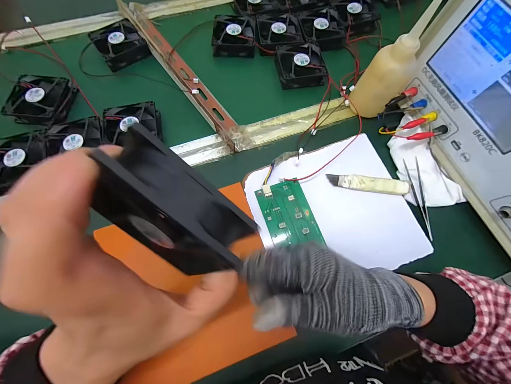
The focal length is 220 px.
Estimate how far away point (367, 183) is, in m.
0.317
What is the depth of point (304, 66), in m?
0.395
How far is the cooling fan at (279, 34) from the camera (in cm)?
43.2
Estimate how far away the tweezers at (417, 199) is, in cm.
32.5
